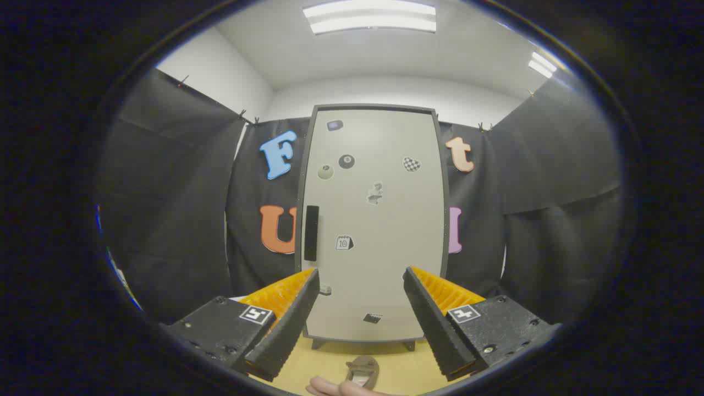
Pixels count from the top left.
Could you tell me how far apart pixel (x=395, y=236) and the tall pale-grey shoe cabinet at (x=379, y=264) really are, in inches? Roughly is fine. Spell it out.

three inches

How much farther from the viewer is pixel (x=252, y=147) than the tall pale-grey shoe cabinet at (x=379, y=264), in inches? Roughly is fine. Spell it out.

thirty-one inches

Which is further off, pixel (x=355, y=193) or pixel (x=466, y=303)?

pixel (x=355, y=193)

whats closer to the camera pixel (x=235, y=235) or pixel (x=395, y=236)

pixel (x=395, y=236)

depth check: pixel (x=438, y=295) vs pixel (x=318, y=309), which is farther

pixel (x=318, y=309)

